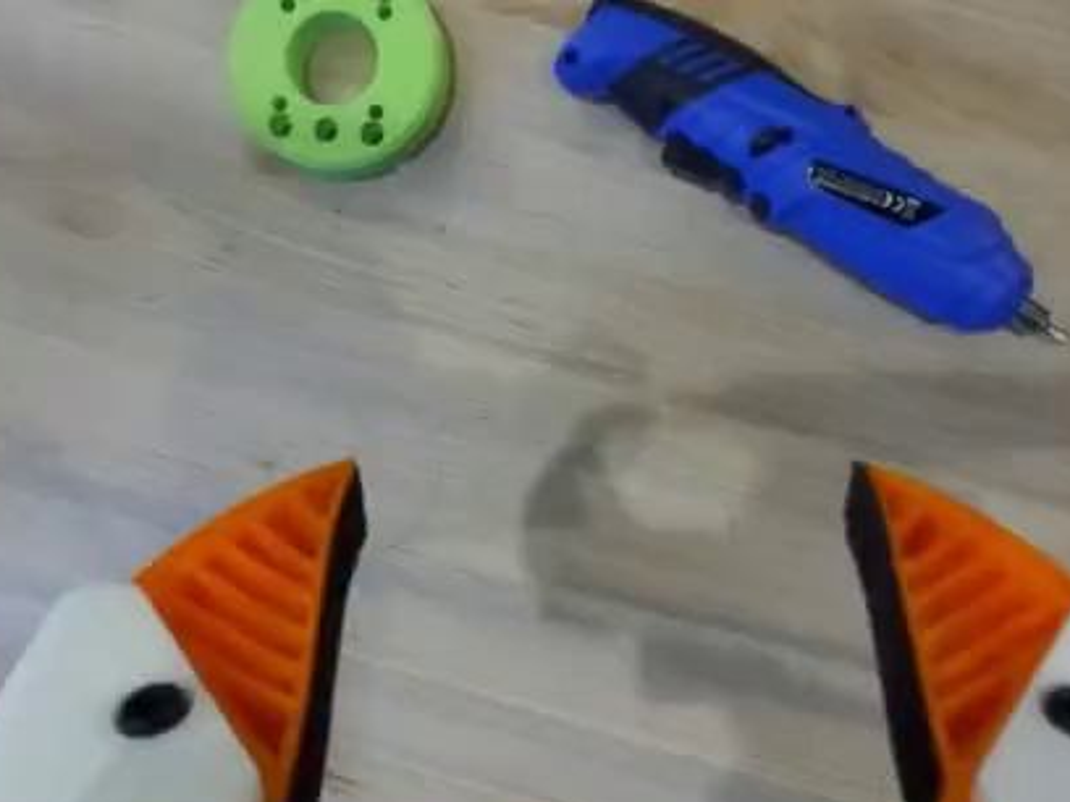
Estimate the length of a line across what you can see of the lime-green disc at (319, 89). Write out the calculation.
Actual size: about 8.7 cm
Edge pixels: (234, 89), (449, 89)
Apparent size = 449 - 234 = 215 px
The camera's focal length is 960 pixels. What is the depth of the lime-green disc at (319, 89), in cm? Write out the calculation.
Depth = focal length * actual size / apparent size = 960 * 8.7 / 215 = 38.8 cm
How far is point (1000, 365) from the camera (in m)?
0.399
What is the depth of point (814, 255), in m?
0.401
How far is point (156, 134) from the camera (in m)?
0.413
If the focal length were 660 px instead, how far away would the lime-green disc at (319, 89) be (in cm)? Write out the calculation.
Depth = focal length * actual size / apparent size = 660 * 8.7 / 215 = 26.7 cm
